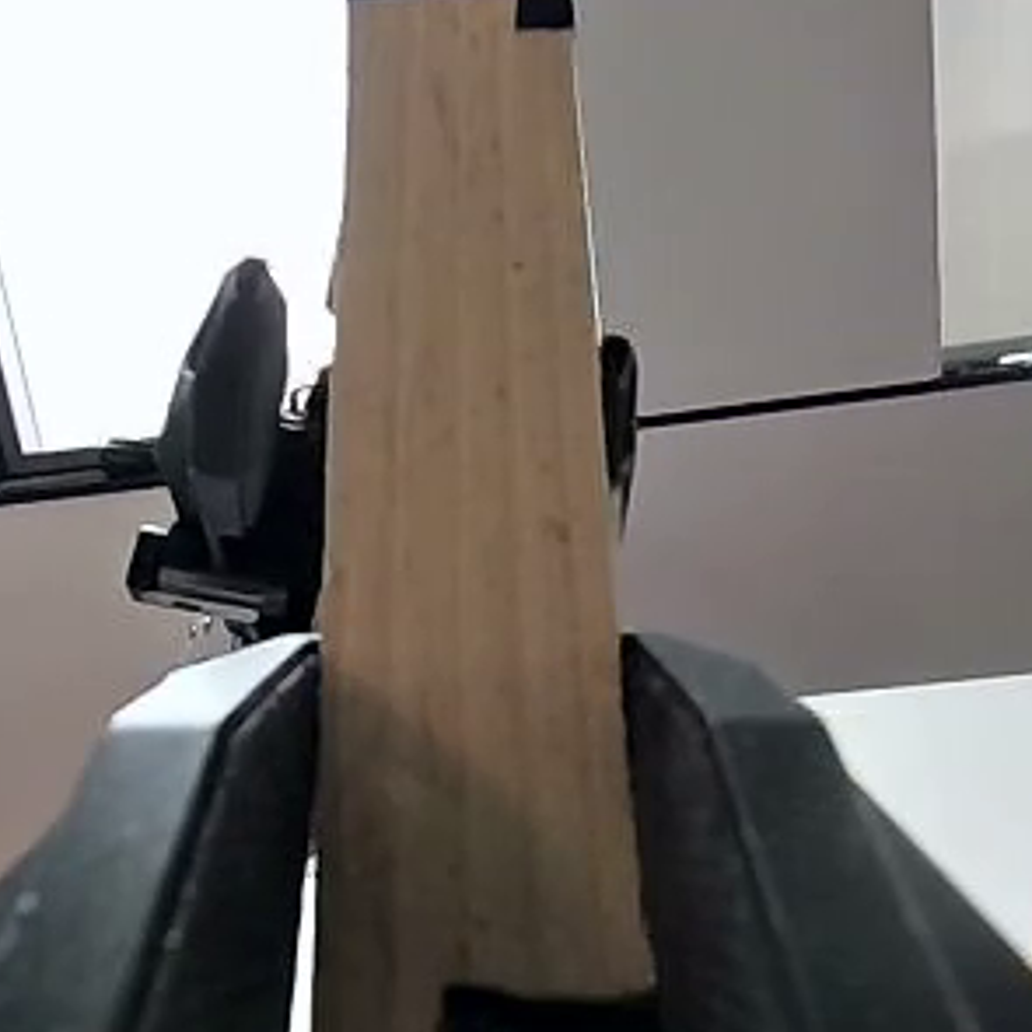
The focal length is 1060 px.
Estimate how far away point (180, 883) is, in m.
0.06
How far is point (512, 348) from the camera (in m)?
0.11
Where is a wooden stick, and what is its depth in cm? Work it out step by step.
Position in the image: (460, 578)
Opposite edges: (322, 591), (613, 578)
Size in pixels = √((613 − 322)² + (591 − 578)²) = 291 px
Real size ≈ 2.9 cm
Distance = focal length × real size / size in pixels = 1060 × 2.9 / 291 = 10.6 cm
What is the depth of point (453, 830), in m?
0.10
